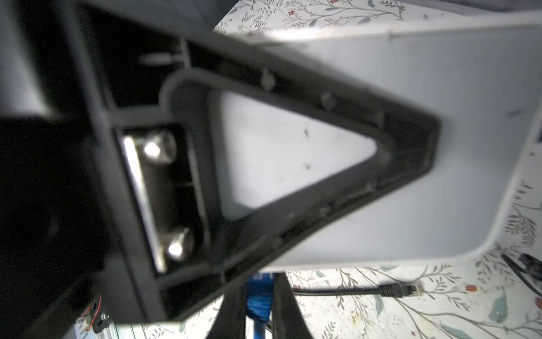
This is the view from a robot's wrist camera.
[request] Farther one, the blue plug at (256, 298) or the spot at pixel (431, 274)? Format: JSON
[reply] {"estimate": "spot at pixel (431, 274)"}
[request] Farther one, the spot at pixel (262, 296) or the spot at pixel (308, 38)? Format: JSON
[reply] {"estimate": "spot at pixel (262, 296)"}
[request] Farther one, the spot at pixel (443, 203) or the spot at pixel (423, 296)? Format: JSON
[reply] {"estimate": "spot at pixel (423, 296)"}
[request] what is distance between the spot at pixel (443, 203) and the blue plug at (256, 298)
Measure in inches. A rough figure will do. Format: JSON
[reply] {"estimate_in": 3}
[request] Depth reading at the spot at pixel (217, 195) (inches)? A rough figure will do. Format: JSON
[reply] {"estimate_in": 2}
